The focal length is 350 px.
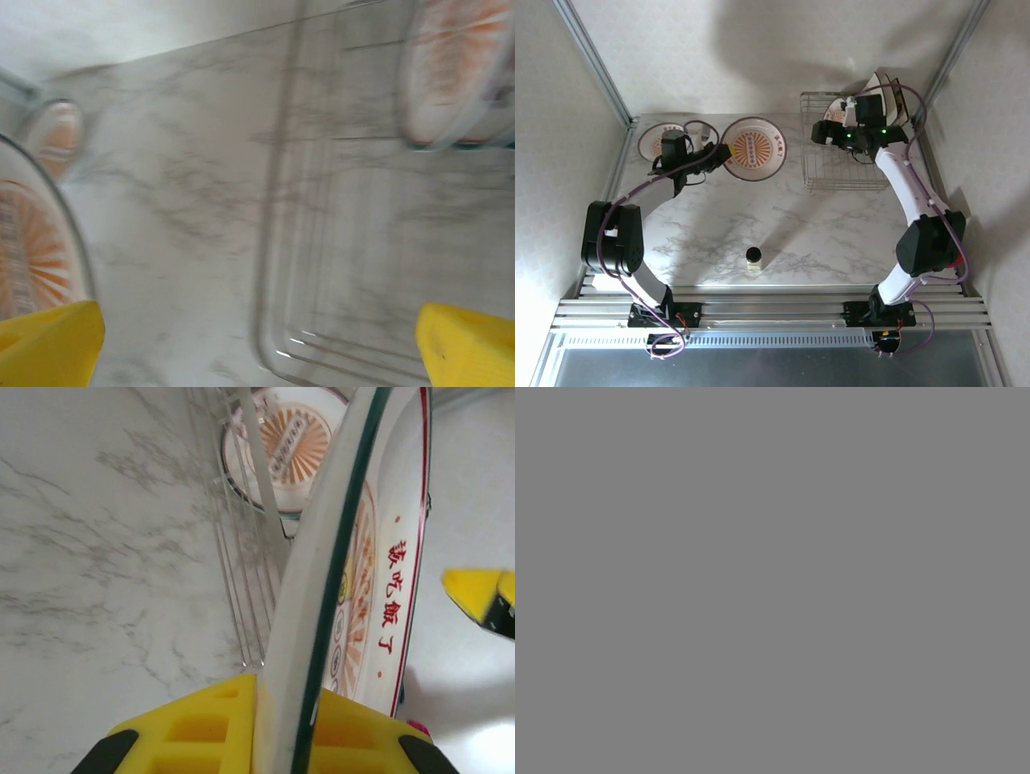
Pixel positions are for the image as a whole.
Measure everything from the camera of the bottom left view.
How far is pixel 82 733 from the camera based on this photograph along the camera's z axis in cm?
23.8

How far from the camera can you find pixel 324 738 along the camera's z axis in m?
0.070

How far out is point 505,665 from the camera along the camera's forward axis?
67.1cm

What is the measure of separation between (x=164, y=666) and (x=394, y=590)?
0.684 ft

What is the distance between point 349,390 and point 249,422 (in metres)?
0.276

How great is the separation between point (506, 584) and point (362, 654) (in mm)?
146

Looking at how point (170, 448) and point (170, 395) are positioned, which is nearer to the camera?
point (170, 448)

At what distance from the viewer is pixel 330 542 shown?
0.056 metres

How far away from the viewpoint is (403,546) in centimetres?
19.0

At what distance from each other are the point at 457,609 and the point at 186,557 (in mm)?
594

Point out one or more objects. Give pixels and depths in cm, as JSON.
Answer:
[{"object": "round plate", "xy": [341, 550], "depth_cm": 5.6}, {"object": "dish rack", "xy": [241, 506], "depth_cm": 49.9}]

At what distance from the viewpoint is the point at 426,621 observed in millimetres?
739

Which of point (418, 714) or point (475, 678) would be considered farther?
point (418, 714)

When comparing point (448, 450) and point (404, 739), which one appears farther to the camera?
point (448, 450)

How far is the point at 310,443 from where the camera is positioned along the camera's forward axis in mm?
451

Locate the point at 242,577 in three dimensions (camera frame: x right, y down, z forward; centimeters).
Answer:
(-1.9, -0.3, 45.6)

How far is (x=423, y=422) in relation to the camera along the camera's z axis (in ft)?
0.474

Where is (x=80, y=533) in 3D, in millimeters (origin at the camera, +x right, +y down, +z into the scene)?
(-136, -36, 275)
